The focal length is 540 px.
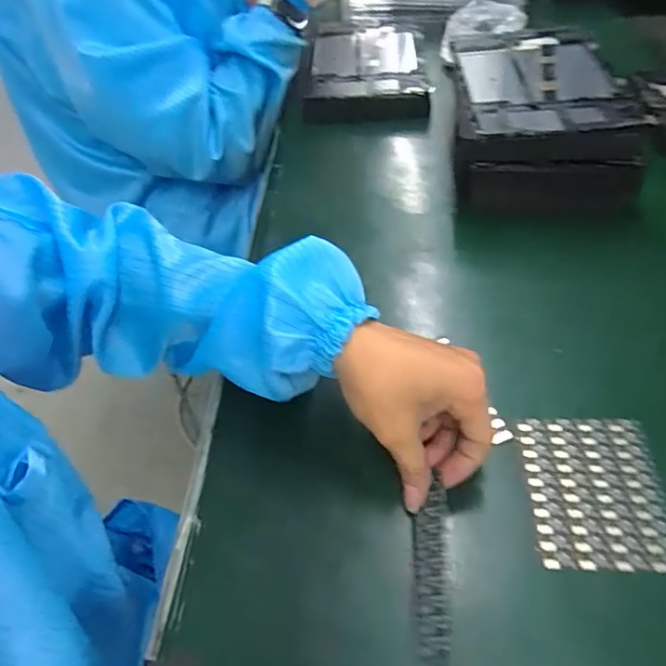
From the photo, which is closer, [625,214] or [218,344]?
[218,344]

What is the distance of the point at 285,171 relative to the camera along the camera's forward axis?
59.5cm

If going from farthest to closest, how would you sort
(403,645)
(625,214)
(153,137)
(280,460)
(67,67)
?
(153,137) > (67,67) > (625,214) > (280,460) > (403,645)

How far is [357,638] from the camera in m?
0.286

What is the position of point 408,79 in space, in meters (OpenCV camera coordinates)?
(0.091, -0.305, 0.656)

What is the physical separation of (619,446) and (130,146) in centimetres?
57.8

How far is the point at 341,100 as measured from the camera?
0.655 meters

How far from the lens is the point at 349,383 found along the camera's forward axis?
314 mm

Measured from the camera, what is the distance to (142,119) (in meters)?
0.579

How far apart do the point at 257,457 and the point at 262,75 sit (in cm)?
45.0

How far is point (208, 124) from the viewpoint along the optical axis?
23.63 inches

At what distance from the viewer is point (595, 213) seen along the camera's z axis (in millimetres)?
481

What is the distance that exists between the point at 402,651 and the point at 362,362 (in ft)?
0.504

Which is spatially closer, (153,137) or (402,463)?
(402,463)

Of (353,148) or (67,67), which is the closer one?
(67,67)

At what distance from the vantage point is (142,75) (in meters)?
0.552

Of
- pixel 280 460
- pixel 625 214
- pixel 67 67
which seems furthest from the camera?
pixel 67 67

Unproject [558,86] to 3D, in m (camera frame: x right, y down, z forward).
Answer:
(0.215, -0.234, 0.516)

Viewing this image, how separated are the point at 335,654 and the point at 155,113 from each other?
0.531m

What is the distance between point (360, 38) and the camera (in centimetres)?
75.8

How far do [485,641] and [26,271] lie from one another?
317mm

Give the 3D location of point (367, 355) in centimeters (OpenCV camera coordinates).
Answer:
(2.0, 1.3, 30.7)

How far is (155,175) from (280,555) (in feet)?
1.655
